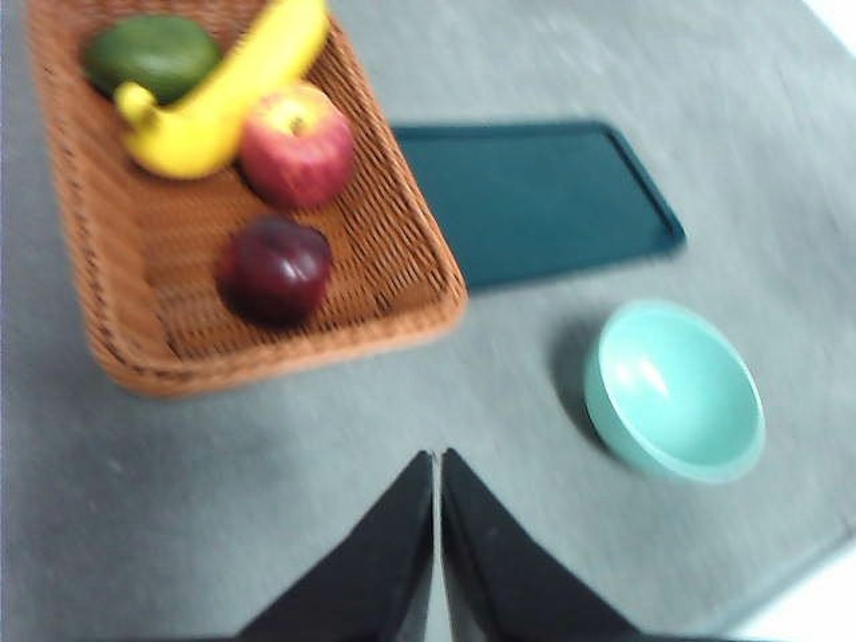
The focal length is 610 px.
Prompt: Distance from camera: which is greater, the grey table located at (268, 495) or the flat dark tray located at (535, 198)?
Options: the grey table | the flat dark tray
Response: the flat dark tray

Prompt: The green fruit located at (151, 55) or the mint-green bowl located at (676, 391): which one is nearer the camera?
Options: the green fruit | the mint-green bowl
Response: the green fruit

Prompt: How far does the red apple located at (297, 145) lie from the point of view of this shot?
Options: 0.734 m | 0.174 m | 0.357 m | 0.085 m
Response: 0.357 m

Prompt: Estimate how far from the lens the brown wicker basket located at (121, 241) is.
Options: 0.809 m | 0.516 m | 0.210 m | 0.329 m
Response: 0.329 m

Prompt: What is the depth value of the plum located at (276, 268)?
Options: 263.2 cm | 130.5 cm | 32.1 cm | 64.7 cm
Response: 32.1 cm

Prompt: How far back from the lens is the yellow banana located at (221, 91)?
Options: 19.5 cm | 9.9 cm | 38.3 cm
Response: 38.3 cm

